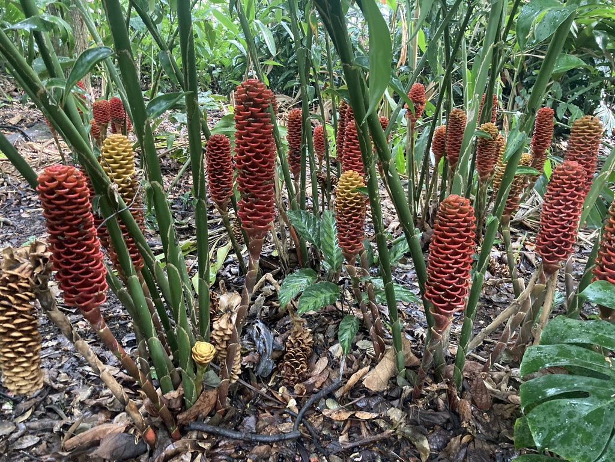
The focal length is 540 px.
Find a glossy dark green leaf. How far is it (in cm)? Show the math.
Position in the image: (330, 241)
Opposite edges: (325, 210), (334, 272)
Size in pixels = √((334 − 325)² + (272 − 210)²) = 63 px
Physical size ≈ 11.7 cm
Distance = focal length × physical size / size in pixels = 540 × 11.7 / 63 = 100.3 cm
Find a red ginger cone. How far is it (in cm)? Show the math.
Position in the image: (254, 157)
Opposite edges: (252, 79), (257, 237)
Size in pixels = √((257 − 252)² + (237 − 79)²) = 158 px
Physical size ≈ 22.1 cm
Distance = focal length × physical size / size in pixels = 540 × 22.1 / 158 = 75.5 cm
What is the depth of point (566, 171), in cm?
79.9
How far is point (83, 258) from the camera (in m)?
0.664
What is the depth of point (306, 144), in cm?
116.2
